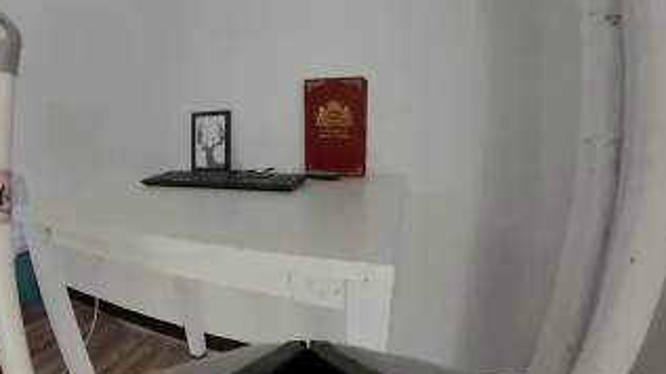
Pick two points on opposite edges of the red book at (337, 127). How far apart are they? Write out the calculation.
True size ≈ 17.5 cm
Opposite edges: (303, 127), (366, 127)
Apparent size = 366 - 303 = 63 px
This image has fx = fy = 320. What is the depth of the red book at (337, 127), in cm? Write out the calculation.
Distance from the camera = focal length * true size / apparent size = 320 * 17.5 / 63 = 88.9 cm
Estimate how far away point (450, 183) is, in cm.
83.1
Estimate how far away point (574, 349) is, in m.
0.468
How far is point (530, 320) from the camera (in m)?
0.824
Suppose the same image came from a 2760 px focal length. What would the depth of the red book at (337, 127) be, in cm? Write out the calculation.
Distance from the camera = focal length * true size / apparent size = 2760 * 17.5 / 63 = 766.7 cm
